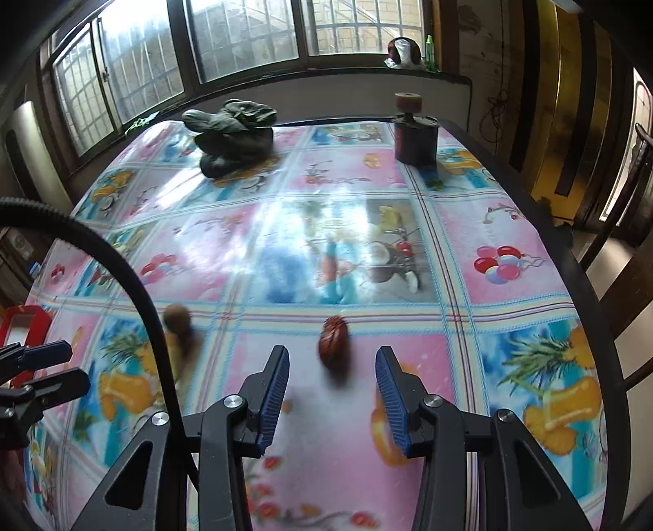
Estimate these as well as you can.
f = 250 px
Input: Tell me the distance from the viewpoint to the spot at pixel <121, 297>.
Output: I'd estimate 18.8 cm.
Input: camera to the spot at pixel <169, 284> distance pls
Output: 19.0 cm from the camera.
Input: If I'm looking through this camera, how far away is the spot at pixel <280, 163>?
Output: About 31.5 cm.
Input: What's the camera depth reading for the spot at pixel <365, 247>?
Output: Close to 19.0 cm.
